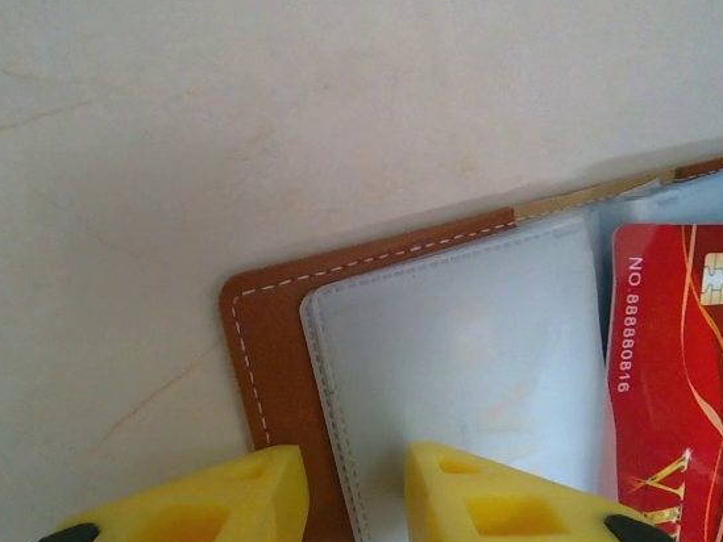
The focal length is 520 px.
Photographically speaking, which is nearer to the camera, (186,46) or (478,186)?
(186,46)

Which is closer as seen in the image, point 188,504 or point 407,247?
point 188,504

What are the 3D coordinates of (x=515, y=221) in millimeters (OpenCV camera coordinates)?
(30, -10, 103)

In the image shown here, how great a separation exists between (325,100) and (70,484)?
7.4 cm

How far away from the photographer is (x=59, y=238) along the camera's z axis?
0.243 feet

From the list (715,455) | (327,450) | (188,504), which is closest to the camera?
(188,504)

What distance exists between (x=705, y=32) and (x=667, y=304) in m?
0.063

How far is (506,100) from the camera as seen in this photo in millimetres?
100

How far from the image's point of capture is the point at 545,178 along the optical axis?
0.346 feet

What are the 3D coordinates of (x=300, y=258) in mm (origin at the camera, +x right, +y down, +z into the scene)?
(-10, -2, 88)

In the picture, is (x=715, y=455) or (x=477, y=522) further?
(x=715, y=455)

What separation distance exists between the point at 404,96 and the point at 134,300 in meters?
0.057

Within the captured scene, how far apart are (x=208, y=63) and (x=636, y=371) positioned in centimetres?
9.7

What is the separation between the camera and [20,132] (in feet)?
0.232

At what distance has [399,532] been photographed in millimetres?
98

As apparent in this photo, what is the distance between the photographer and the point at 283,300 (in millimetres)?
87

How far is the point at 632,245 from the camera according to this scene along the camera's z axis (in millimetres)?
100

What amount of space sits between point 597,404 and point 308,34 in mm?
90

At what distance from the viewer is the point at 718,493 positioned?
0.383 ft

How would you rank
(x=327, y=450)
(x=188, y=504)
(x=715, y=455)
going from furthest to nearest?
(x=715, y=455) → (x=327, y=450) → (x=188, y=504)

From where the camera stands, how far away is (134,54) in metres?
0.075

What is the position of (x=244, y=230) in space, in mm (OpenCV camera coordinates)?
(-19, -7, 84)
